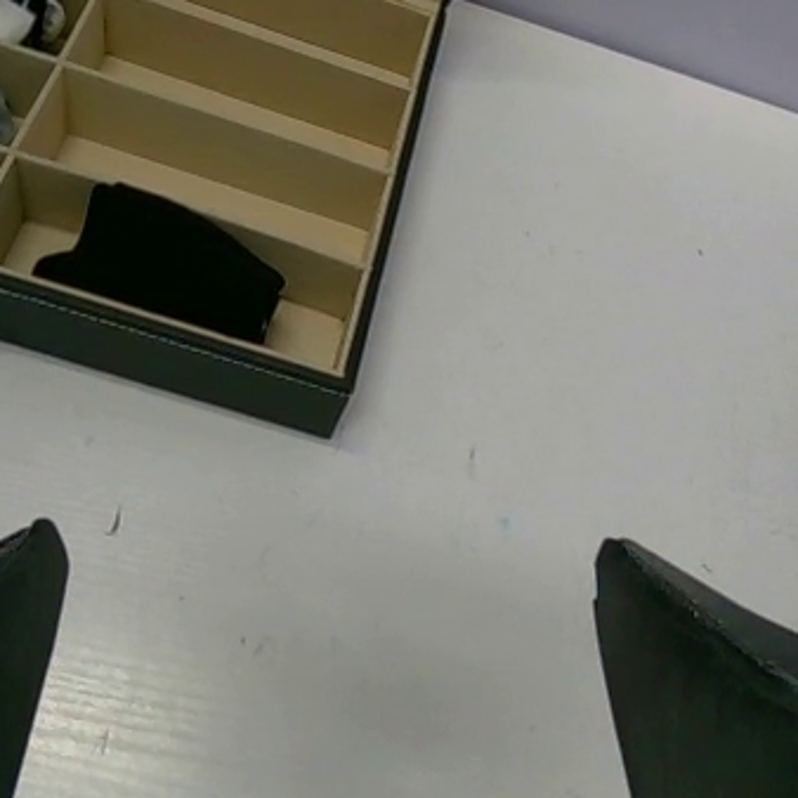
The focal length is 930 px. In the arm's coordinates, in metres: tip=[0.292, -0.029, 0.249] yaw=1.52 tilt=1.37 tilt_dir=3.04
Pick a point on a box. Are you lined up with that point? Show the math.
Box: pixel (239, 72)
Spot straight below the gripper: (192, 768)
Gap right in the image ≈ -0.013 m (measured parallel to the ground, though from here the point appears right of the landing spot)
Gap up in the image ≈ 0.345 m
Image right, in the arm's axes = (cos(yaw), sin(yaw)) = (cos(1.52), sin(1.52)) = (0.051, 0.999)
Image up, in the arm's axes = (-sin(yaw), cos(yaw)) = (-0.999, 0.051)
Move = gap right · image right + gap up · image up = -0.013 · (0.051, 0.999) + 0.345 · (-0.999, 0.051) = (-0.345, 0.005) m
New position = tip + move = (0.292, -0.029) + (-0.345, 0.005) = (-0.053, -0.024) m
Distance to move = √((-0.345)² + 0.005²) = 0.345 m
Lined up (within 0.02 m)? 0.345 ≥ 0.02, so no
